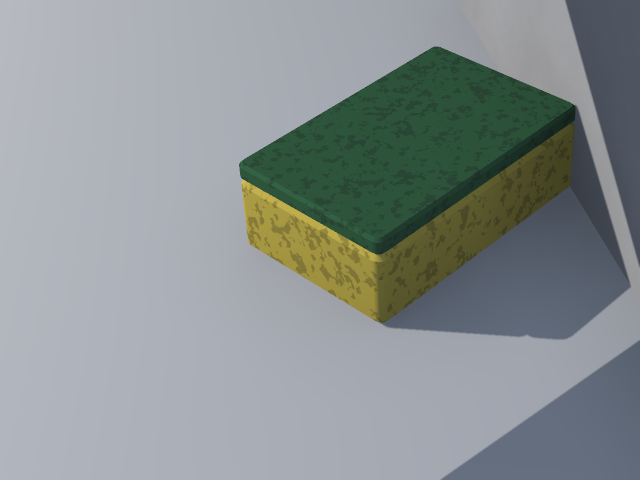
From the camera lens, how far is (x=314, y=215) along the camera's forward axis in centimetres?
38.2

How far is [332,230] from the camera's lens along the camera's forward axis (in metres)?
0.38

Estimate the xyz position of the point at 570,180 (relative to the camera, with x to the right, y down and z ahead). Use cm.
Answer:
(8.3, -2.0, 43.3)

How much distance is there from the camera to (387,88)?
0.43 m

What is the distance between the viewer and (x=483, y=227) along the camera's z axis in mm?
403

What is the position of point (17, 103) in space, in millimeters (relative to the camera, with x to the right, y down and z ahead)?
(-114, -52, 496)

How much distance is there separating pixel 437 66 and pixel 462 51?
0.07 metres

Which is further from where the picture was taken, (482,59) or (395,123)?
(482,59)

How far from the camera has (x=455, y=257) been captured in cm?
39.8

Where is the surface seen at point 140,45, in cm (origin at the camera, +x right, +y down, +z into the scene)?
(-7.2, -7.8, 52.5)

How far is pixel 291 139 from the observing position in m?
0.41

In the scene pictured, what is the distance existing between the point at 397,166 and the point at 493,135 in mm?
33

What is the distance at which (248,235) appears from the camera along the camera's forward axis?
415 mm

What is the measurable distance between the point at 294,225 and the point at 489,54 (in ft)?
0.49

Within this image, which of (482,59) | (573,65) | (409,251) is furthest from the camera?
(482,59)

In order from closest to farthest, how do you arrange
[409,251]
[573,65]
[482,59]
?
[409,251] → [573,65] → [482,59]

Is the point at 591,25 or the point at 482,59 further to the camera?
the point at 482,59

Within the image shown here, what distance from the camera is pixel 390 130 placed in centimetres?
40.8

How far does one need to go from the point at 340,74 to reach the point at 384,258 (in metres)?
0.14

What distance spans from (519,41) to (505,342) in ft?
0.43

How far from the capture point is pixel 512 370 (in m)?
0.37

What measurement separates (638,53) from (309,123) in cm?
10.7

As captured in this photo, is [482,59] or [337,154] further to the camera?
[482,59]
